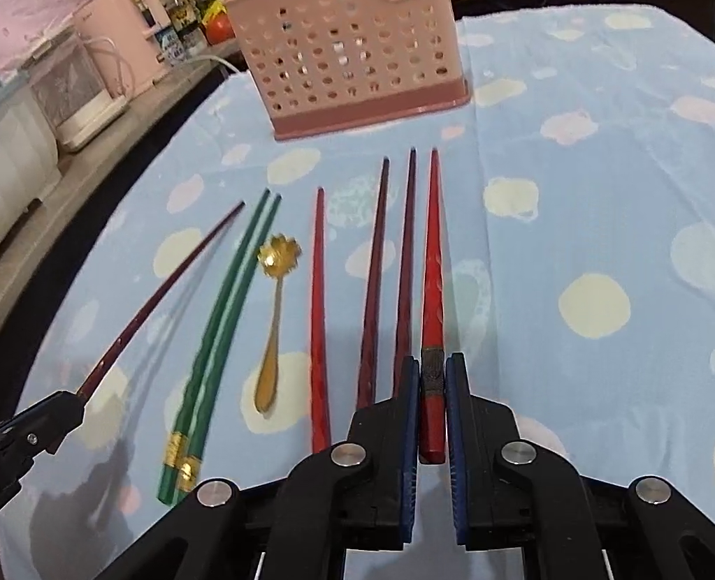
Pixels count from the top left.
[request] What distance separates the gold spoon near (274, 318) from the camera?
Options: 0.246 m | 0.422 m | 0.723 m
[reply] 0.246 m
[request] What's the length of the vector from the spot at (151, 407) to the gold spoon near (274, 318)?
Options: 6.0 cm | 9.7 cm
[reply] 9.7 cm
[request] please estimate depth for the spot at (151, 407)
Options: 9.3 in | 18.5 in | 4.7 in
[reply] 9.3 in
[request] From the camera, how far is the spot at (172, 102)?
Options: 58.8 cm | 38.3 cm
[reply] 58.8 cm
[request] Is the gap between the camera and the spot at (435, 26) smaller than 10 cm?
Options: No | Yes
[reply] No
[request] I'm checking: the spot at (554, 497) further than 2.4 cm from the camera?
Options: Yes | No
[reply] Yes
